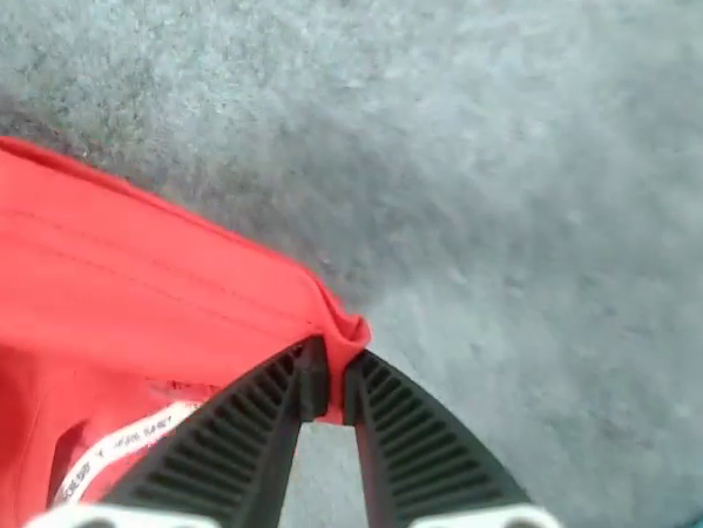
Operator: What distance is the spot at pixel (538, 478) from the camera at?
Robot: 24.6 centimeters
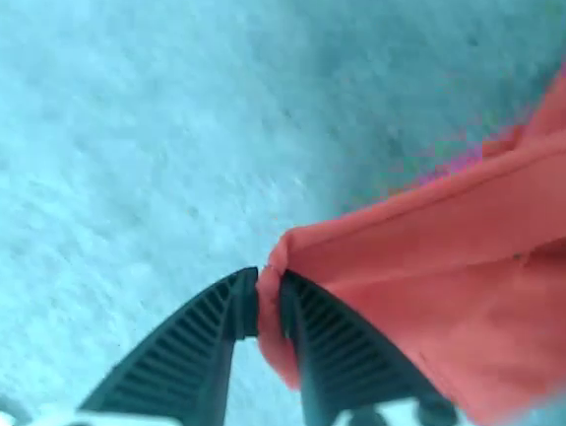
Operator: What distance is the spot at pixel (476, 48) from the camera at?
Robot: 19.4 centimeters
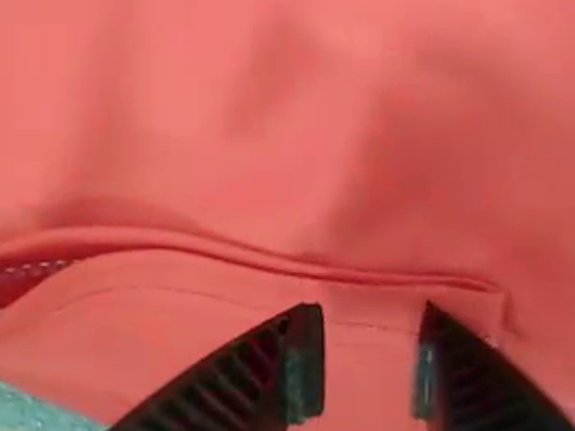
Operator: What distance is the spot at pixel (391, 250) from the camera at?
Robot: 12.4 centimeters
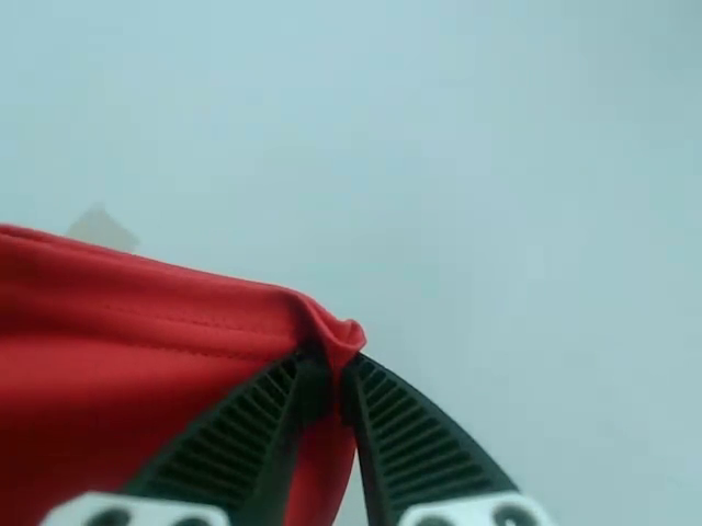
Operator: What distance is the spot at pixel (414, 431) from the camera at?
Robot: 9.5 centimeters
